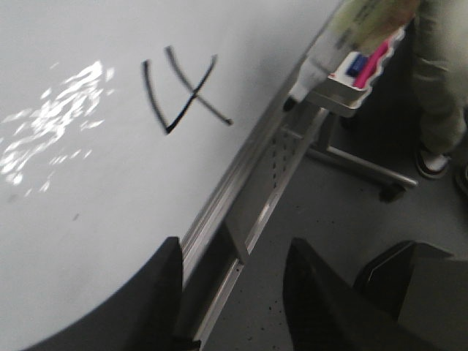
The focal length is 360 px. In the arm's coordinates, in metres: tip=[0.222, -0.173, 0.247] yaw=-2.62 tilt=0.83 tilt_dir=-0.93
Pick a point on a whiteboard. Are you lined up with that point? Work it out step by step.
Whiteboard: pixel (98, 184)
Spot straight below the gripper: (267, 335)
Error right in the image ≈ -0.089 m
Error up in the image ≈ 0.060 m
Image right, in the arm's axes = (cos(yaw), sin(yaw)) = (cos(-2.62), sin(-2.62)) = (-0.867, -0.498)
Image up, in the arm's axes = (-sin(yaw), cos(yaw)) = (0.498, -0.867)
Move = error right * image right + error up * image up = -0.089 * (-0.867, -0.498) + 0.060 * (0.498, -0.867) = (0.107, -0.008) m
Target = tip + move = (0.222, -0.173) + (0.107, -0.008) = (0.329, -0.181) m
Distance to move = sqrt(0.107^2 + (-0.008)^2) = 0.107 m
Lined up (within 0.02 m)? 0.107 >= 0.02, so no
